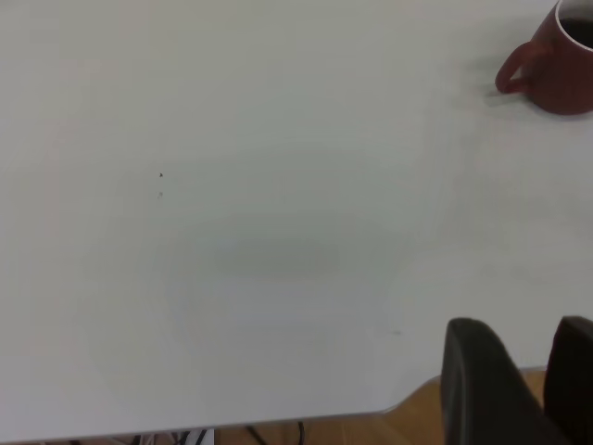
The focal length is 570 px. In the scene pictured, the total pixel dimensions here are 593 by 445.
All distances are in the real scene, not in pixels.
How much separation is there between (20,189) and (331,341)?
0.322 meters

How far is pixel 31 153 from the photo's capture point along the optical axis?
1.817 feet

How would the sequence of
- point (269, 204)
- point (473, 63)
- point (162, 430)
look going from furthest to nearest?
1. point (473, 63)
2. point (269, 204)
3. point (162, 430)

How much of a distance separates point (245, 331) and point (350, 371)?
9.3cm

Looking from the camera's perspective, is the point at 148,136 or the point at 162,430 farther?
the point at 148,136

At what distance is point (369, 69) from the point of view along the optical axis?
59.5cm

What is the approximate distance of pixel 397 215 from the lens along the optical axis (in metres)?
0.520

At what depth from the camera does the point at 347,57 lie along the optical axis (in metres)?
0.602

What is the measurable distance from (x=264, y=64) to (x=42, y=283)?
0.306 meters

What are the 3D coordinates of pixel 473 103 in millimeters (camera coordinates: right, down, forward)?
(171, -127, 575)

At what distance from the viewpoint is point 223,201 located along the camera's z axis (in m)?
0.528

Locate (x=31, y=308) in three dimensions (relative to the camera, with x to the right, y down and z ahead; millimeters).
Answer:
(-230, 67, 485)

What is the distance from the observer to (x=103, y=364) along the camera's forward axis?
463 mm

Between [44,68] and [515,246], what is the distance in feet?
1.652

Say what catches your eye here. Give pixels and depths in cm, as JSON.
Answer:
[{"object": "cup", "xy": [561, 69], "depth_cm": 51.8}]

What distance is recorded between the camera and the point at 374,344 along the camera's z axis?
0.468m

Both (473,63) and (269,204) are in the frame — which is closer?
(269,204)

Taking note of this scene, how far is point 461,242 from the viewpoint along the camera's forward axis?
507 millimetres
